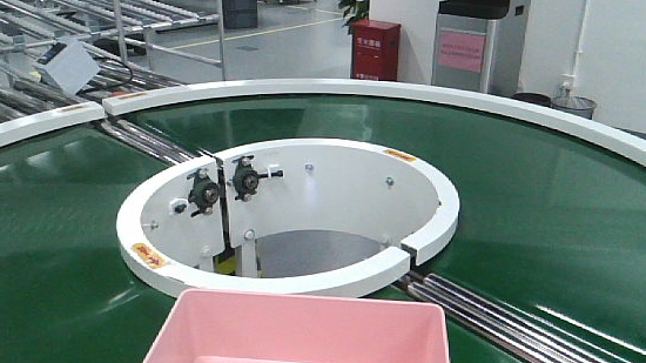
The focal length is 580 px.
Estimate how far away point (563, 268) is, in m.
0.97
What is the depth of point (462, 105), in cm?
169.7
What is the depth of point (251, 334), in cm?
73.6
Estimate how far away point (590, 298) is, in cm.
88.6
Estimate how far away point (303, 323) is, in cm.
71.9
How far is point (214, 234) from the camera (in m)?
1.31
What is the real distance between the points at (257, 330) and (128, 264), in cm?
33.1
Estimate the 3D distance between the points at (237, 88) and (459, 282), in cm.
111.2
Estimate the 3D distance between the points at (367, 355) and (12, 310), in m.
0.54
